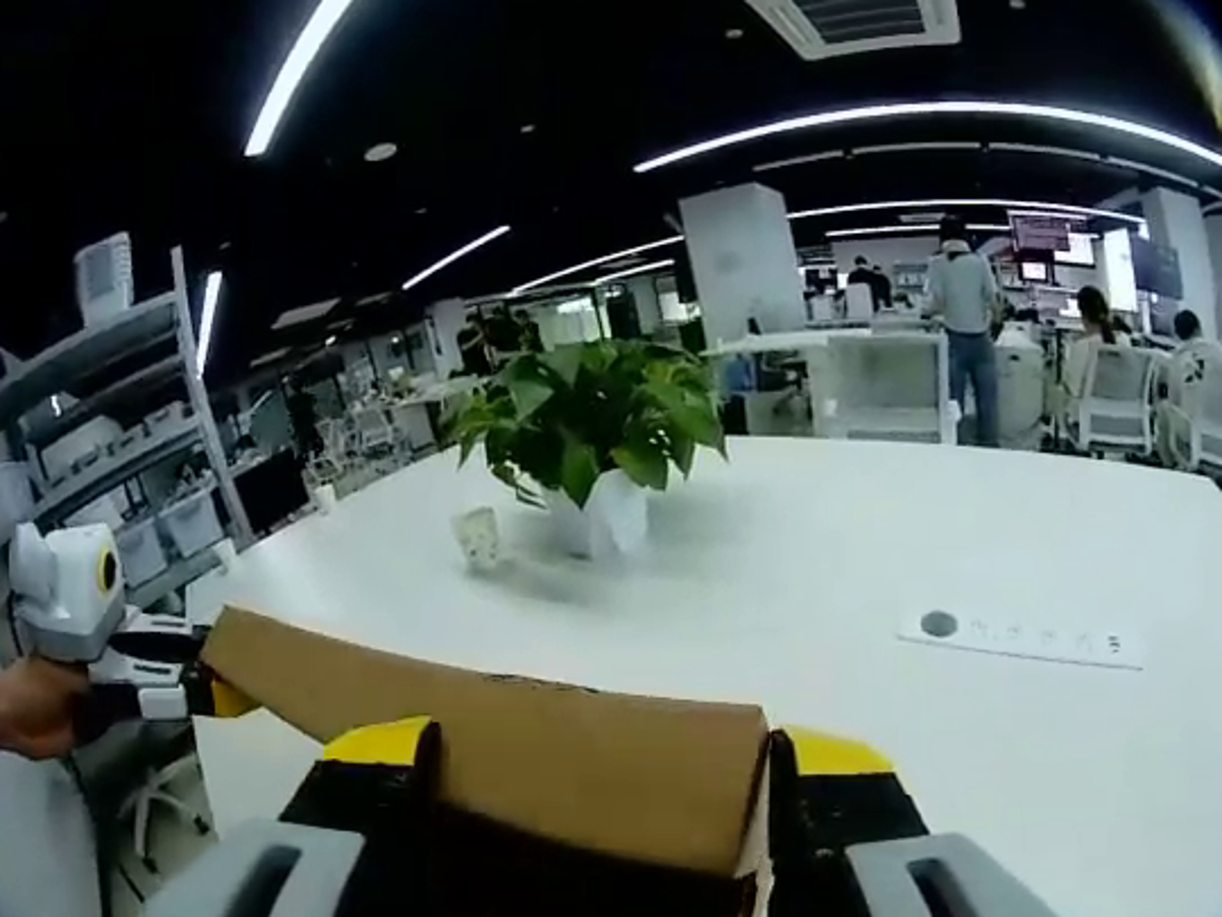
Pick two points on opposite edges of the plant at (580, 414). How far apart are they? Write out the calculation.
Real size ~ 15.7 cm
Edges: (566, 347), (595, 480)
Size in pixels = sqrt((595 - 566)**2 + (480 - 347)**2) = 136 px
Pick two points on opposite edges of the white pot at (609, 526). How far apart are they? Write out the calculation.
Real size ~ 13.4 cm
Edges: (556, 529), (645, 503)
Size in pixels = sqrt((645 - 556)**2 + (529 - 503)**2) = 93 px
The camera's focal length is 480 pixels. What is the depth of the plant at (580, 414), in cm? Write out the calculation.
Distance from the camera = focal length * real size / size in pixels = 480 * 15.7 / 136 = 55.4 cm
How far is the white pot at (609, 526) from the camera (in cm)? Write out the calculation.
Distance from the camera = focal length * real size / size in pixels = 480 * 13.4 / 93 = 69.2 cm
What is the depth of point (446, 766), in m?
0.102
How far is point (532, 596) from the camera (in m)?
0.623
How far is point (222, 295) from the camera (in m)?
3.379
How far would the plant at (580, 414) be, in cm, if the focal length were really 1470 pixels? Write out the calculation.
Distance from the camera = focal length * real size / size in pixels = 1470 * 15.7 / 136 = 169.7 cm
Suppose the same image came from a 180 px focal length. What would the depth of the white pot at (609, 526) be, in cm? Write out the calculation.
Distance from the camera = focal length * real size / size in pixels = 180 * 13.4 / 93 = 25.9 cm
